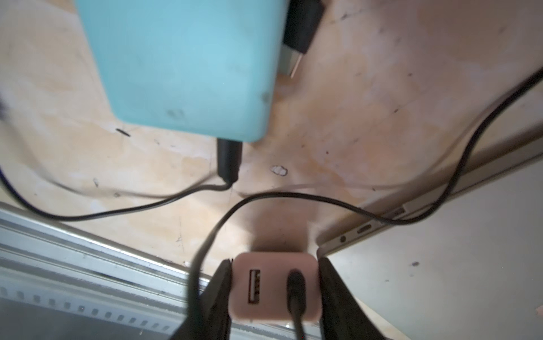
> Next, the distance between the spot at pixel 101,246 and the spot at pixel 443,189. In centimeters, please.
Roughly 19.4 centimeters.
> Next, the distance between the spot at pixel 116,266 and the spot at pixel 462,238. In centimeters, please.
Roughly 21.1 centimeters.
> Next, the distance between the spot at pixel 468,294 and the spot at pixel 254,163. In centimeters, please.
Roughly 16.5 centimeters.
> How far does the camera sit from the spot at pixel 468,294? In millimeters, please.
Roughly 126 millimeters from the viewpoint.
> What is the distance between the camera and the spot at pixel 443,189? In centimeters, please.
That's 8.5 centimeters.
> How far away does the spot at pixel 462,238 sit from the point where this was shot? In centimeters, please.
The depth is 9.3 centimeters.
